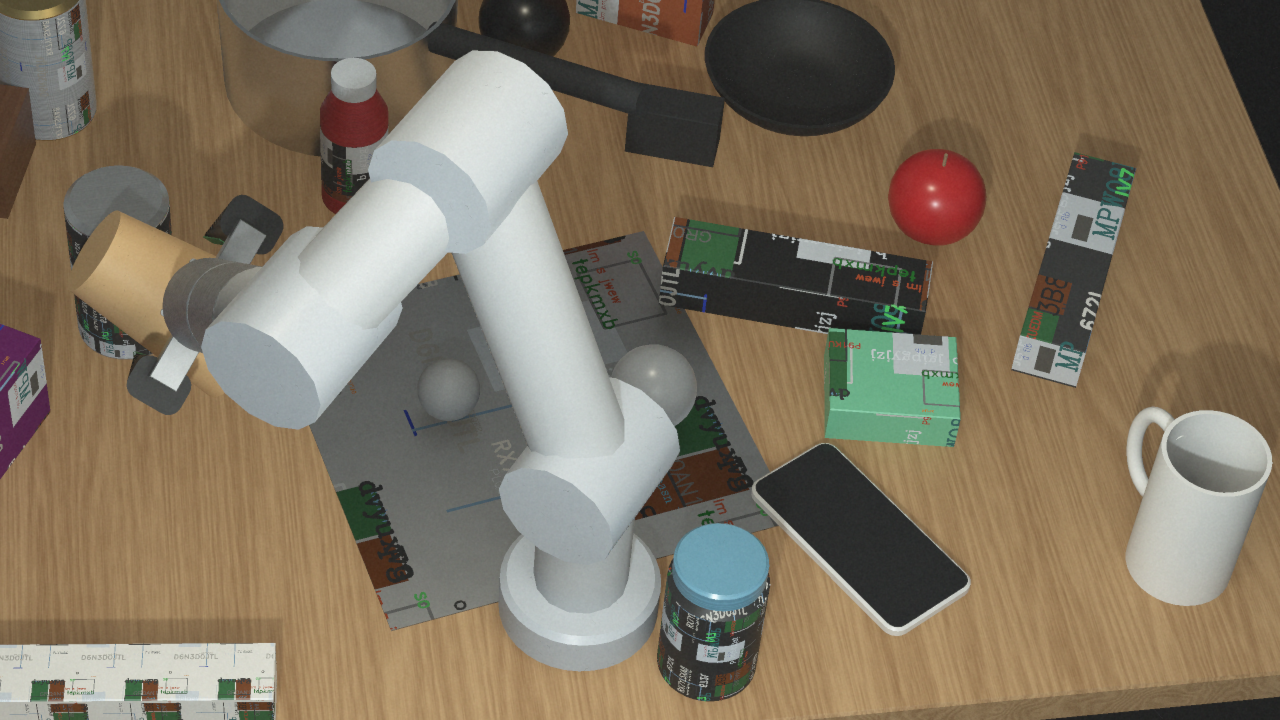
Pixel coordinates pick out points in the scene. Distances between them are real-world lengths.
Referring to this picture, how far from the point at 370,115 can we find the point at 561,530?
397 mm

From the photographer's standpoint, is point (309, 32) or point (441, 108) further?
point (309, 32)

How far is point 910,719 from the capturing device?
173.3cm

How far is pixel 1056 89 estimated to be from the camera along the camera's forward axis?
82.46 inches

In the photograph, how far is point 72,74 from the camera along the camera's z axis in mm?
1948

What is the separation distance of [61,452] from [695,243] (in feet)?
1.449

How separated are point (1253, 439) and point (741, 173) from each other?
44.8cm

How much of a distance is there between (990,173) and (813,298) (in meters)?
0.215

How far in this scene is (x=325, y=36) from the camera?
207.2 cm

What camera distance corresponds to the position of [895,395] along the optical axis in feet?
6.061

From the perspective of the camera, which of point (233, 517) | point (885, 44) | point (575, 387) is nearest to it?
point (575, 387)

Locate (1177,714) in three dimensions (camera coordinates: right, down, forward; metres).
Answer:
(0.485, 0.320, 2.551)

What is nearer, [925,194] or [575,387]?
[575,387]

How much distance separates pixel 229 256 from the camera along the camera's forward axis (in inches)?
66.33

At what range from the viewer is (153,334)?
1.732 meters

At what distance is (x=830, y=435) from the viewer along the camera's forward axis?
185.6 centimetres

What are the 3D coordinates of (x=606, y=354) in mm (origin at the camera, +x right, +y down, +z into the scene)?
(-22, -4, 1892)
